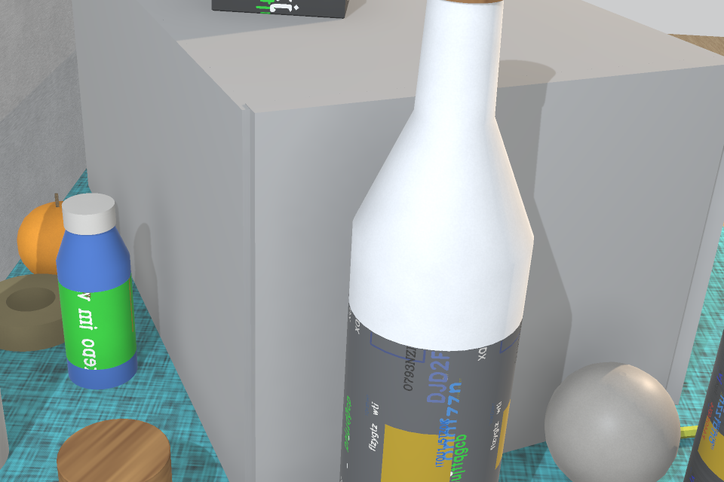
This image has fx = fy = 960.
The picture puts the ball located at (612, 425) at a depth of 49 centimeters.
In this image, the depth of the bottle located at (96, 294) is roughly 57 centimeters.
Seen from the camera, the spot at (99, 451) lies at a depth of 46 centimeters.
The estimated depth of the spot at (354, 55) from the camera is 48 centimeters.
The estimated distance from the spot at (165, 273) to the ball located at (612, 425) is 29 centimeters.
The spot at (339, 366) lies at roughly 48 centimeters from the camera.
